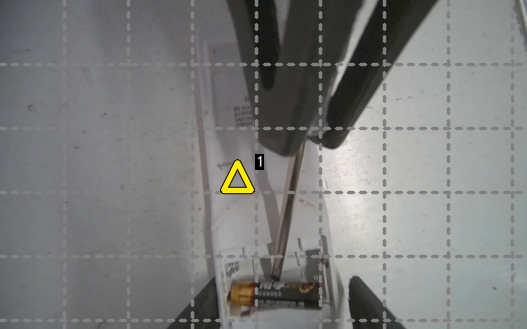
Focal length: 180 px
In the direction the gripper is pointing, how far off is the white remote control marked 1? 19mm
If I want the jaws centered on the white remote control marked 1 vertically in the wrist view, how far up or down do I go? up 49mm
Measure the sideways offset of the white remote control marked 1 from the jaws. left 21mm
